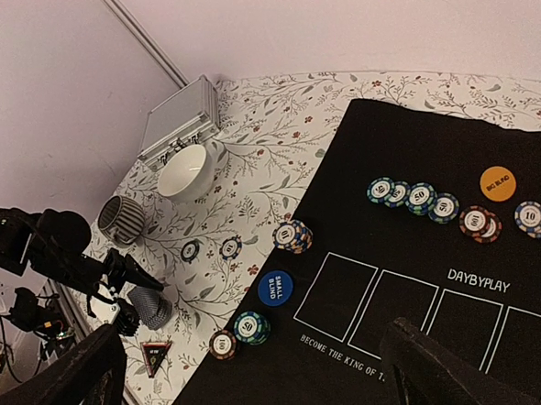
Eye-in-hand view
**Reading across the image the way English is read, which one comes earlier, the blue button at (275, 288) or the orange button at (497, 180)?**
the blue button

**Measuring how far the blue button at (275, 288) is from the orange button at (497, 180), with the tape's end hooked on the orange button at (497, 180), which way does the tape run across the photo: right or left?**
left

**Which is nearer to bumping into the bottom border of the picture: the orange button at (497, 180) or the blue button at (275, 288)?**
the blue button

